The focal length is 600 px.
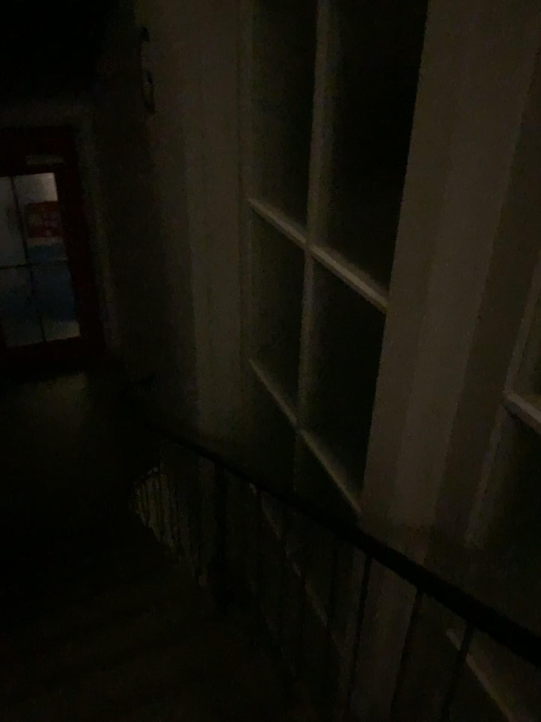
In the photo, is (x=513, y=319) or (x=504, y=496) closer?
(x=513, y=319)

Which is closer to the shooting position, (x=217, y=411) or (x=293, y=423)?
(x=293, y=423)

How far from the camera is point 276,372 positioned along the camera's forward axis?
3.18 m

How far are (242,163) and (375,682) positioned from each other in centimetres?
217

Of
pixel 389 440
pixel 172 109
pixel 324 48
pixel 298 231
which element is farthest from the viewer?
pixel 172 109

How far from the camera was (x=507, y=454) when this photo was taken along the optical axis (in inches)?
60.4

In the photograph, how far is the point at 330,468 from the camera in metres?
2.39

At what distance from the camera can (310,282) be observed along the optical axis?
7.54ft

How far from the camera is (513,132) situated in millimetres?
1226

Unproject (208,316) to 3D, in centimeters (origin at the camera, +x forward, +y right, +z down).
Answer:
(314, -32, -20)

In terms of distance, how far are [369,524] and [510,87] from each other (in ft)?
4.13

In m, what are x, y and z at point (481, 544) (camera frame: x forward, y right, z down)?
(1.74, 0.62, 0.55)

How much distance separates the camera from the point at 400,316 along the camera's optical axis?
146 centimetres

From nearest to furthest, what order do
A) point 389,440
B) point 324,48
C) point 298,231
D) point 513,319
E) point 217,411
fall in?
point 513,319 < point 389,440 < point 324,48 < point 298,231 < point 217,411

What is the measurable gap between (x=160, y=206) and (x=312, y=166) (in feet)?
5.25

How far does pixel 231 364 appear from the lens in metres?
3.29

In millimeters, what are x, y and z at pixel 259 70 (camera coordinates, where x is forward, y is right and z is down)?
(2553, -43, -1203)

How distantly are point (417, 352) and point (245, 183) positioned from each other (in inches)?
63.3

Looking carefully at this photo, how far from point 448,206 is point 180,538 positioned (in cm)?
254

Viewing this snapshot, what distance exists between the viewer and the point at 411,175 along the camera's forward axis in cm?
131

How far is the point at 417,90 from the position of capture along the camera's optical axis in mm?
1189

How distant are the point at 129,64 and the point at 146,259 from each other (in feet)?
4.11

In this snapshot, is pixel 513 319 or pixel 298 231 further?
pixel 298 231
